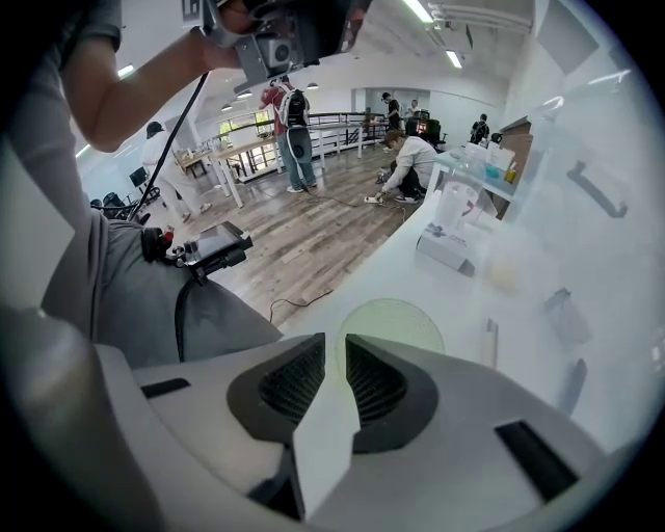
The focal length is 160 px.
<question>Guess how far the spot at (216, 233) is from the lens. A rough figure will do.</question>
<answer>From where the picture was taken, the spot at (216, 233) is about 222 mm away.</answer>
<question>how much deeper in the frame is the spot at (396, 207) than the spot at (223, 262)
A rough figure will do.</question>
<answer>Seen from the camera, the spot at (396, 207) lies further off than the spot at (223, 262) by about 1549 mm.</answer>
<question>Estimate how far from the lens the spot at (208, 268) is. A rough figure will do.</question>
<answer>From the look of it, the spot at (208, 268) is 195 mm from the camera.</answer>
